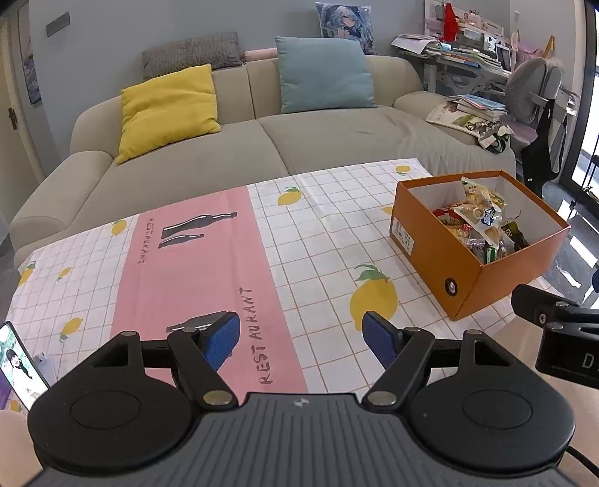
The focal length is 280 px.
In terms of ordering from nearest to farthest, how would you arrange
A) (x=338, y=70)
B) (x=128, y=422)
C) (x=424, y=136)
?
(x=128, y=422) < (x=424, y=136) < (x=338, y=70)

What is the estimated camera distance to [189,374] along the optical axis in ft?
0.225

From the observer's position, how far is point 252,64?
1.136 metres

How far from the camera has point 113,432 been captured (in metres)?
0.040

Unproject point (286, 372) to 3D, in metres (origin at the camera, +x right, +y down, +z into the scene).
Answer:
(-0.018, 0.153, 0.326)

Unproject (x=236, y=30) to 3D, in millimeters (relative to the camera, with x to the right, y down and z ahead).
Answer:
(-334, -1137, 1091)

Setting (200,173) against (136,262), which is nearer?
(136,262)

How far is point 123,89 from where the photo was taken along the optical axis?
94.4 centimetres

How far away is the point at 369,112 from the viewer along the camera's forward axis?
1.042 m

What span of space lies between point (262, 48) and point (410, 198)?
1.315 meters

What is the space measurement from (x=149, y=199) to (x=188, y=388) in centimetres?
75.2

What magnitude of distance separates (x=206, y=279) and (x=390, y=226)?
13.34 inches

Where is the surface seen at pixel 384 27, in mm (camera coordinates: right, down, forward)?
(500, -1334, 1219)

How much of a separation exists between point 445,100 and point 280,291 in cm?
129.3

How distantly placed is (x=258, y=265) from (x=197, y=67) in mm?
1074

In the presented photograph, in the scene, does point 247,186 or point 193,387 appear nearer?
point 193,387

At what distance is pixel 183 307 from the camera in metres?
0.409

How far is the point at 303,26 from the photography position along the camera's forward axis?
1150 mm

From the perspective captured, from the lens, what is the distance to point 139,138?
0.909 meters

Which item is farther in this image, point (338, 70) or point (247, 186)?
point (338, 70)

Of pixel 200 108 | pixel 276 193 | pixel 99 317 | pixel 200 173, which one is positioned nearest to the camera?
pixel 99 317

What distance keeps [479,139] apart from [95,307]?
51.93 inches

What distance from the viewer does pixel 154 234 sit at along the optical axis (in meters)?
0.560
